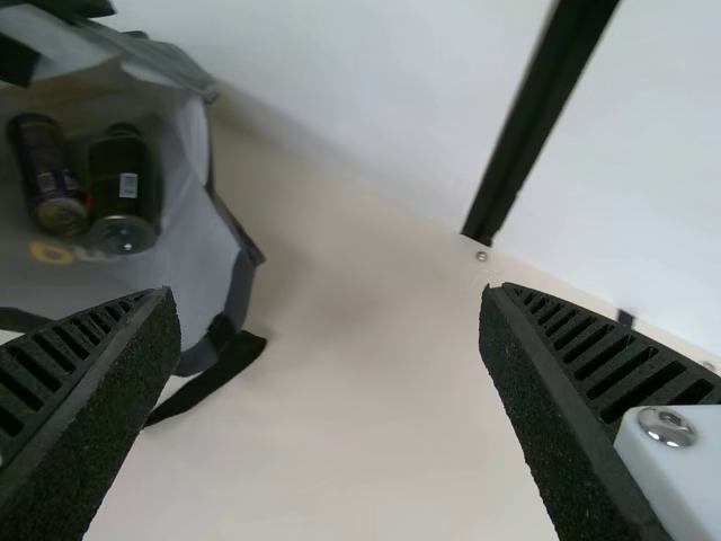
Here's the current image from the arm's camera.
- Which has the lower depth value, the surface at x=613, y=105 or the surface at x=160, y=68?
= surface at x=160, y=68
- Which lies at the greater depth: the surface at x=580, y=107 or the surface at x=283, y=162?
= surface at x=283, y=162
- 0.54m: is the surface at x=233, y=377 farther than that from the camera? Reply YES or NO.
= NO.
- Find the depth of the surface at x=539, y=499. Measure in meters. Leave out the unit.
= 0.37
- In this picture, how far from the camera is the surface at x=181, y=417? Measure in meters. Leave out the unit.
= 0.38
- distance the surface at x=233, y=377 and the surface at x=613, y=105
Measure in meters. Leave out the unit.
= 0.40
